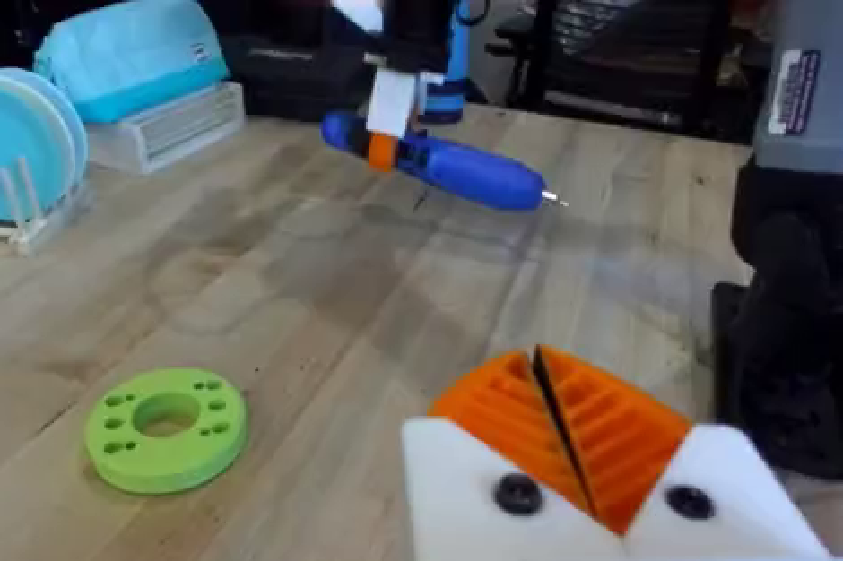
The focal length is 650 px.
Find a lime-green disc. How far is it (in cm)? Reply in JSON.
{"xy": [182, 404], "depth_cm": 39.9}
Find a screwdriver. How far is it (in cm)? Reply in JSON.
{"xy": [461, 169], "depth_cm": 54.8}
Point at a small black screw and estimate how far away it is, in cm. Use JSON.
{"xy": [517, 490], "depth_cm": 11.6}
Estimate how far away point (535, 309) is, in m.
0.522
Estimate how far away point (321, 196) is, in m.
0.676
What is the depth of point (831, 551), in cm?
34.9
